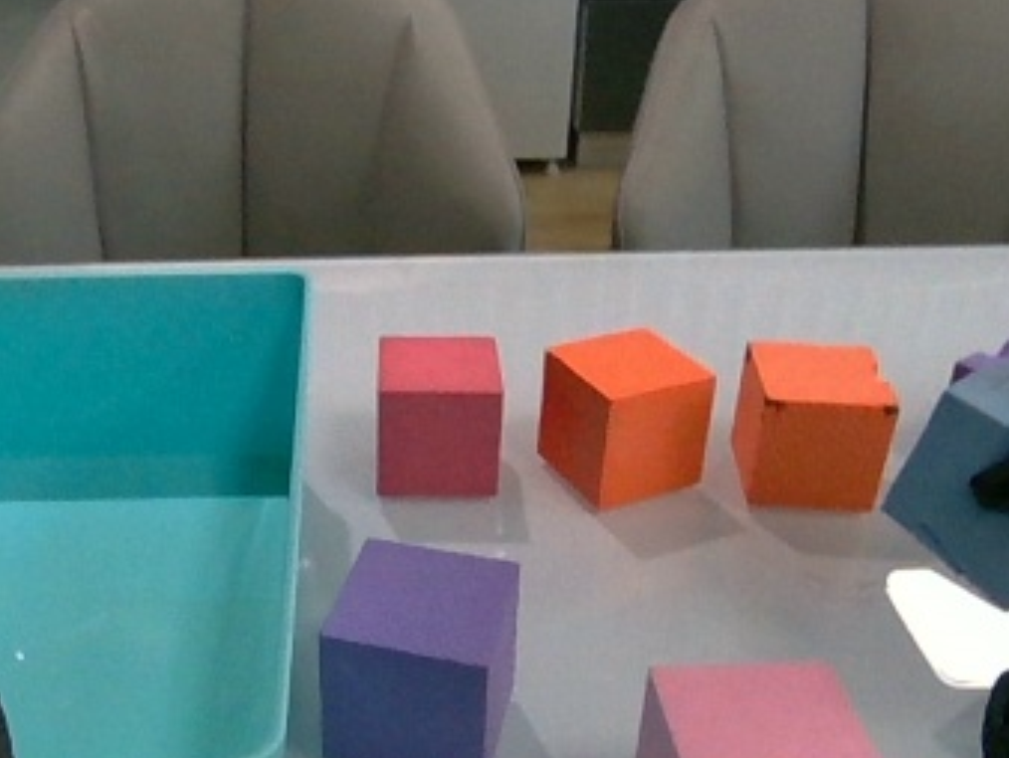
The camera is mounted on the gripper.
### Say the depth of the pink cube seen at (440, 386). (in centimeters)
roughly 55.6cm

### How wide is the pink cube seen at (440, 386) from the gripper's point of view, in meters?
roughly 0.057m

